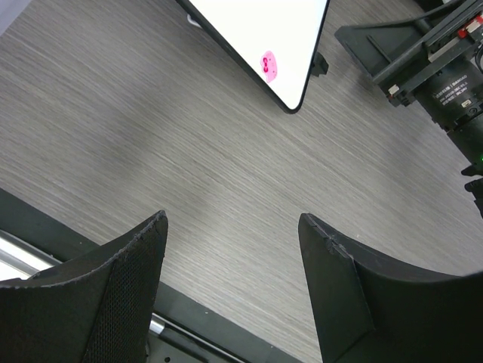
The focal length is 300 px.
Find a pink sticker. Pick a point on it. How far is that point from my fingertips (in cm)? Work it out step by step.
Where the fingertips would meet: at (235, 219), depth ≈ 14.9 cm
Pink sticker: at (267, 62), depth ≈ 27.9 cm
Forward = object depth − fingertip depth = 27.9 − 14.9 = 13.0 cm
Right of the fingertips ≈ 2.7 cm
Down from the fingertips ≈ -13.2 cm
Straight-line distance = √(forward² + right² + down²) = √(13.0² + 2.7² + (-13.2)²) = 18.7 cm
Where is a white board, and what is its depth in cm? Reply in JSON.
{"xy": [282, 28], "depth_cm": 29.0}
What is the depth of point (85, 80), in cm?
32.1
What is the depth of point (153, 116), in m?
0.336
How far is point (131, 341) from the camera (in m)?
0.097
